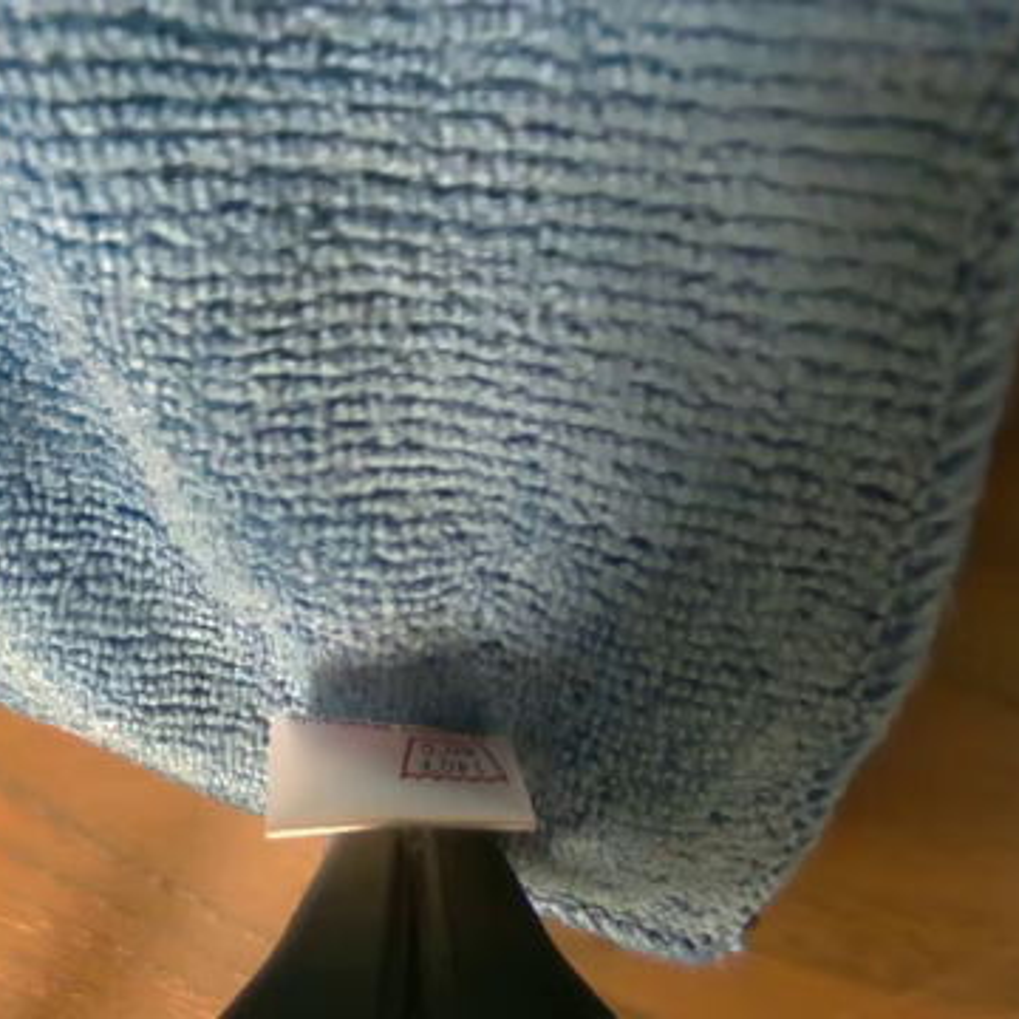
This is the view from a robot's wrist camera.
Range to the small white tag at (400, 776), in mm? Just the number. 84
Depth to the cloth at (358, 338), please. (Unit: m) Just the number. 0.068
